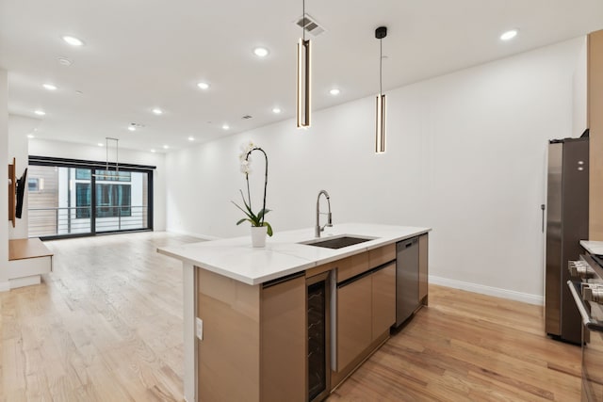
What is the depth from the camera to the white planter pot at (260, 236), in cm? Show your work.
Opposite edges: (259, 226), (259, 247)
Real size parallel to the image plane ≈ 15.2 cm
Apparent size = 247 − 226 = 21 px
Focal length ≈ 270 px
Distance = focal length × real size / apparent size = 270 × 15.2 / 21 = 195.4 cm
